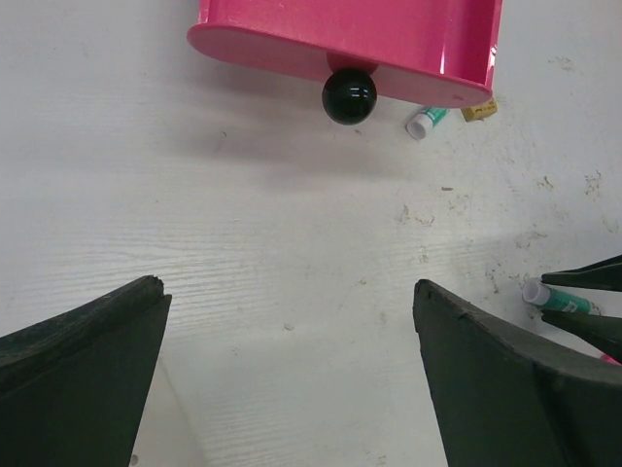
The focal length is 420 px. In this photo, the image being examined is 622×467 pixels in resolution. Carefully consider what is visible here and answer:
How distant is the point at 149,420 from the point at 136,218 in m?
0.133

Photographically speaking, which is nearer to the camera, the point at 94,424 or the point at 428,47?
the point at 94,424

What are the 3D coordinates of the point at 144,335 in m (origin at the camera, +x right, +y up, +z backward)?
(-0.051, -0.031, -0.127)

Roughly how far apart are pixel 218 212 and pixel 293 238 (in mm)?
60

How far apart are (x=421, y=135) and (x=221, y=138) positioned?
0.177m

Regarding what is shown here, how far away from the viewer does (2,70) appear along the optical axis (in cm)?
28.0

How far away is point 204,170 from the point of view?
0.312m

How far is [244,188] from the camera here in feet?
1.048

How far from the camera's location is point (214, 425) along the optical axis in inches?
10.82

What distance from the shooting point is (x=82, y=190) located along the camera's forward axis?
0.280 meters

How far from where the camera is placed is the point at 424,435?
0.324m

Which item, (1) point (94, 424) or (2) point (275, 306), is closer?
(1) point (94, 424)

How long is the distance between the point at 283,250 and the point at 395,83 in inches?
5.60

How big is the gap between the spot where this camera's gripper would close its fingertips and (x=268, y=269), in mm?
164

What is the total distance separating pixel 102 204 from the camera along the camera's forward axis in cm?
28.3

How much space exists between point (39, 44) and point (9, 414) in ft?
1.020

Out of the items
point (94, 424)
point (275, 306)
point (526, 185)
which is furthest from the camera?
point (526, 185)

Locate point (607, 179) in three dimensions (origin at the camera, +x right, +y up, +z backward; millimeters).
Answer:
(326, 59, -466)

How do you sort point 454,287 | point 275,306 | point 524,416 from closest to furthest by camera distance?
point 524,416
point 275,306
point 454,287

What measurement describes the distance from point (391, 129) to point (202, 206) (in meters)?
0.183

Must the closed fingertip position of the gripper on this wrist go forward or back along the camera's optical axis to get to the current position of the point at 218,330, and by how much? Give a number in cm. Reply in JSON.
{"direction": "forward", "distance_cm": 14.1}

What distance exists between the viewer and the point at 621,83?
51.3cm

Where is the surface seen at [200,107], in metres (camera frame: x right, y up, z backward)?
(-0.085, 0.097, -0.322)

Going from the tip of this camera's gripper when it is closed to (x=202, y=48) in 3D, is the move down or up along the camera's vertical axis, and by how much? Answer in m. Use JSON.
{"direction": "up", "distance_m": 0.113}

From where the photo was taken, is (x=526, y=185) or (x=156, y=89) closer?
(x=156, y=89)

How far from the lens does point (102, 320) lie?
0.101 m

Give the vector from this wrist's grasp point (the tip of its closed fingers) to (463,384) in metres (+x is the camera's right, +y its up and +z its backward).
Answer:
(0.045, -0.018, 0.047)
